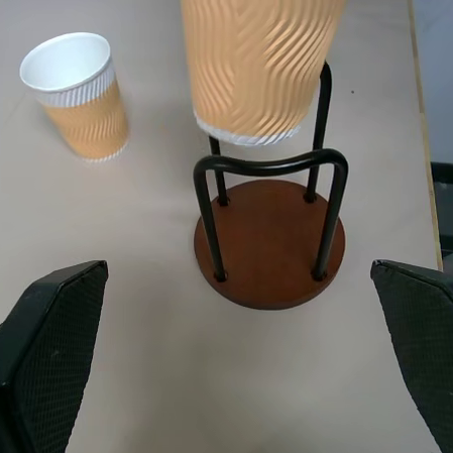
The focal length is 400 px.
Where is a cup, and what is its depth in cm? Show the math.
Location: (70, 73)
Endpoints: (59, 36), (88, 159)
Apparent size = sqrt((88 - 59)**2 + (159 - 36)**2) = 126 px
Physical size ~ 9.9 cm
Distance = focal length * physical size / apparent size = 400 * 9.9 / 126 = 31.4 cm
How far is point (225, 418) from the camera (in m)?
0.227
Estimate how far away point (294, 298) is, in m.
0.250
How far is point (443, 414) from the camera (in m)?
0.074
